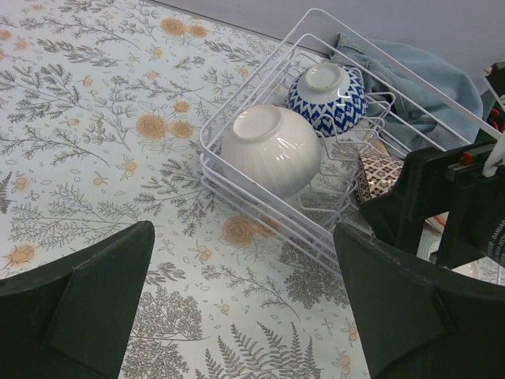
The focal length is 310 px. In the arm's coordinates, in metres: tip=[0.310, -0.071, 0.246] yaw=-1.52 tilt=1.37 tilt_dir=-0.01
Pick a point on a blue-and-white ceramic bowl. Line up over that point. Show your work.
Blue-and-white ceramic bowl: at (328, 95)
Where the gripper would land: (181, 298)
Offset right in the picture ≈ 0.145 m
Offset up in the picture ≈ 0.241 m
Picture right, in the arm's axes = (cos(yaw), sin(yaw)) = (cos(-1.52), sin(-1.52)) = (0.051, -0.999)
Picture up, in the arm's axes = (-sin(yaw), cos(yaw)) = (0.999, 0.051)
Move = offset right * picture right + offset up * picture up = 0.145 * (0.051, -0.999) + 0.241 * (0.999, 0.051) = (0.248, -0.133) m
Goal = tip + move = (0.310, -0.071) + (0.248, -0.133) = (0.558, -0.204) m
Distance to move = sqrt(0.248^2 + (-0.133)^2) = 0.281 m
Already lined up (within 0.02 m)? 0.281 >= 0.02, so no
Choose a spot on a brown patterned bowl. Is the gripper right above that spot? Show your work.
Brown patterned bowl: at (379, 171)
Where the gripper would land: (181, 298)
Offset right in the picture ≈ 0.166 m
Offset up in the picture ≈ 0.110 m
Picture right, in the arm's axes = (cos(yaw), sin(yaw)) = (cos(-1.52), sin(-1.52)) = (0.051, -0.999)
Picture up, in the arm's axes = (-sin(yaw), cos(yaw)) = (0.999, 0.051)
Move = offset right * picture right + offset up * picture up = 0.166 * (0.051, -0.999) + 0.110 * (0.999, 0.051) = (0.118, -0.160) m
Goal = tip + move = (0.310, -0.071) + (0.118, -0.160) = (0.428, -0.231) m
Distance to move = sqrt(0.118^2 + (-0.160)^2) = 0.199 m
Lined up (within 0.02 m)? 0.199 >= 0.02, so no
